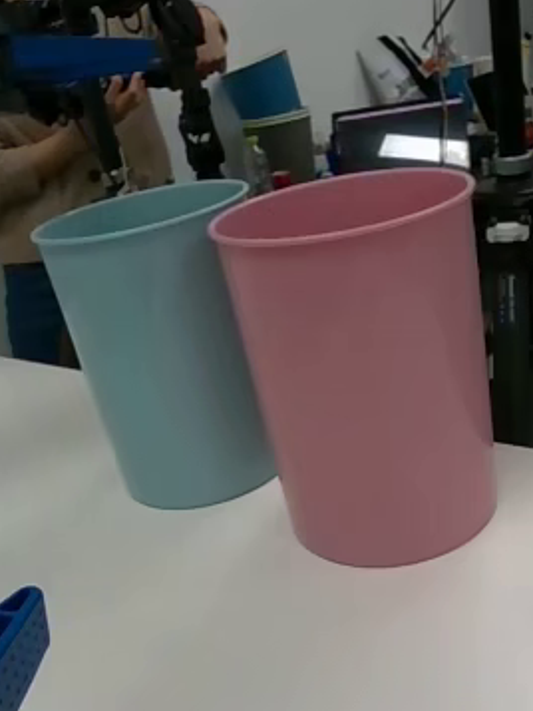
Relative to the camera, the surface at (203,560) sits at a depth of 0.53 metres.
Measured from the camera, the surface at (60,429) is 0.80 metres away.
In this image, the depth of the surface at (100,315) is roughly 0.54 metres.
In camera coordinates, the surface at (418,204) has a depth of 0.52 metres.
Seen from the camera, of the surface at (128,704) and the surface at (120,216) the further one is the surface at (120,216).
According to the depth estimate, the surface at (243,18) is 2.27 metres from the camera.
